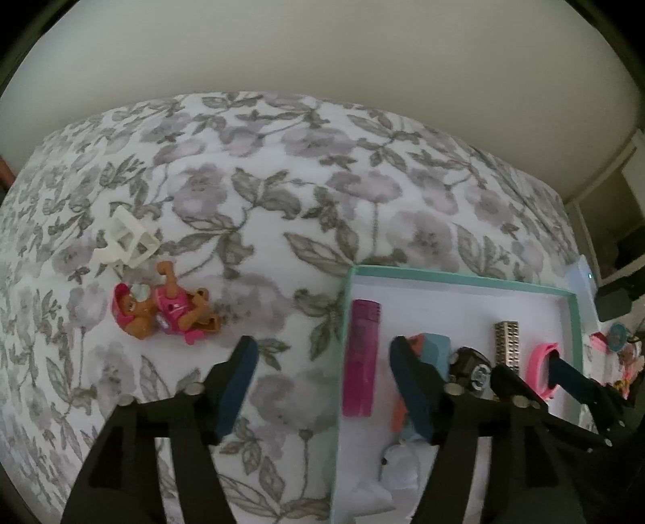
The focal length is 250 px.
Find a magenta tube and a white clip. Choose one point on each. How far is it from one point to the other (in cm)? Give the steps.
Magenta tube: pixel (360, 354), depth ≈ 15.7 cm
White clip: pixel (124, 239), depth ≈ 17.2 cm
Offset across the image ≈ 22.2 cm
Depth offset = 17.2 − 15.7 = 1.5 cm
Total distance = √(offset across the image² + depth offset²) = √(22.2² + 1.5²) = 22.3 cm
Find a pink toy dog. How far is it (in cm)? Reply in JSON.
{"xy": [165, 306], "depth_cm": 14.2}
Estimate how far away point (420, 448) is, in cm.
11.6
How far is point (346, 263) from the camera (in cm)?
19.1
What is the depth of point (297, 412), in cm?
15.1
